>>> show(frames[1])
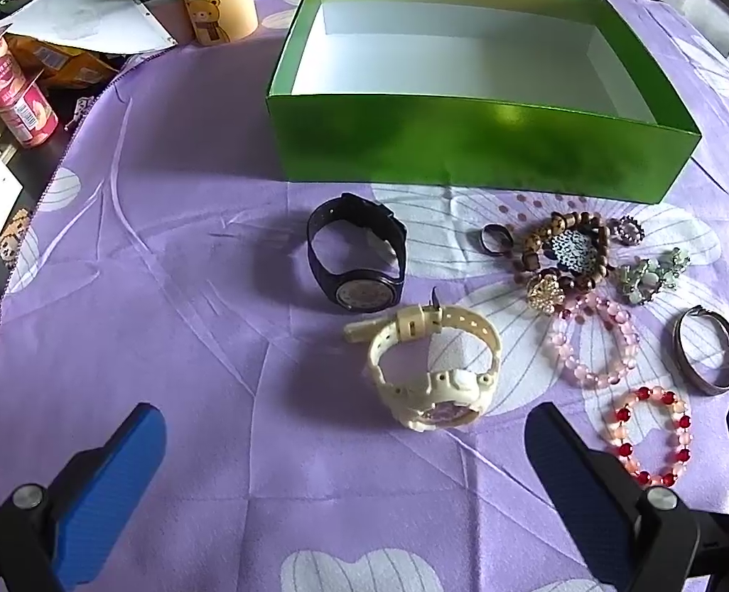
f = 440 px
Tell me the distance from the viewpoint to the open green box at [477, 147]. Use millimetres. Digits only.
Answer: 244
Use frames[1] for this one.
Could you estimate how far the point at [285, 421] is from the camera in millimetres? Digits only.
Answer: 213
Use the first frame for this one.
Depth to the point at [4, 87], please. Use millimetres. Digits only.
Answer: 265
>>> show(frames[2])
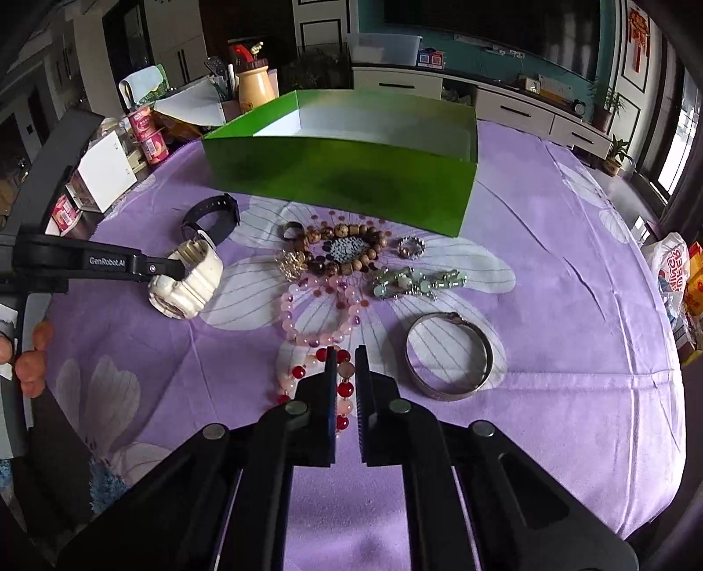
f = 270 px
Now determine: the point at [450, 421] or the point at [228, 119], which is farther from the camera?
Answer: point at [228, 119]
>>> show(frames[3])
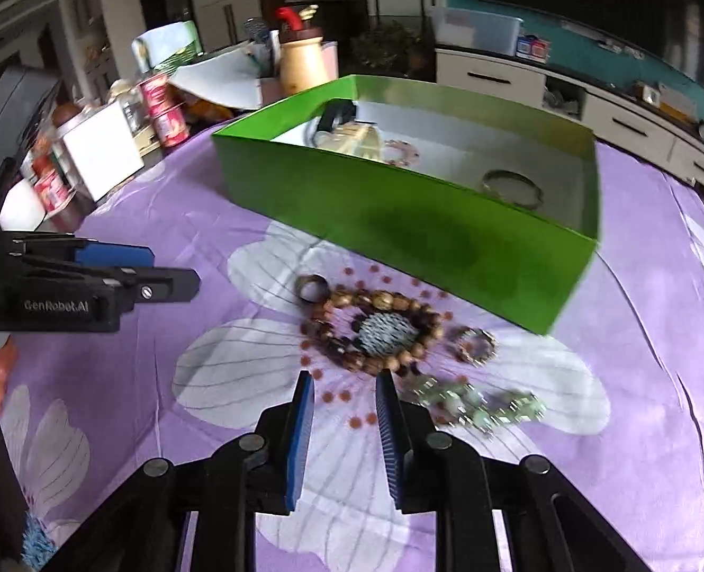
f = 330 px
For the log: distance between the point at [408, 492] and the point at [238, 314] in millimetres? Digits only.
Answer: 161
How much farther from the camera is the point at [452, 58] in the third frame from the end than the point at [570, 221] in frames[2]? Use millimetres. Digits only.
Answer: 105
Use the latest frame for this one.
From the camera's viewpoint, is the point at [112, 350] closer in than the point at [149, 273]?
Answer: No
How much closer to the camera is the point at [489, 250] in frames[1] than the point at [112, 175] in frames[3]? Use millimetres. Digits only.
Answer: 112
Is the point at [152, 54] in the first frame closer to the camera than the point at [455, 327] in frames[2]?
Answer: No
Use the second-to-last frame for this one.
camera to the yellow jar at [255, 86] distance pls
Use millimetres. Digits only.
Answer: 366
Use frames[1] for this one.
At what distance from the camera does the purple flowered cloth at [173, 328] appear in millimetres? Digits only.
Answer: 237
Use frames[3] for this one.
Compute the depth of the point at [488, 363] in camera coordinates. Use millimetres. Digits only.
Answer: 161
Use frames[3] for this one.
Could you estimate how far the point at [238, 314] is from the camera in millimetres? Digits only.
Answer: 196
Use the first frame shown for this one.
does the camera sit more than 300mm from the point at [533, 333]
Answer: No
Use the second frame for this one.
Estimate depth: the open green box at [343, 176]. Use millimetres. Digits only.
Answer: 216
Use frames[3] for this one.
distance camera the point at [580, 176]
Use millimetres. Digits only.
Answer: 239
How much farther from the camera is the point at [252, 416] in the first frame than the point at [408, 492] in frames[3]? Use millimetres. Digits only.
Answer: 152
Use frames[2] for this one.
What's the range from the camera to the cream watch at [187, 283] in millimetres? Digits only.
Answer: 157
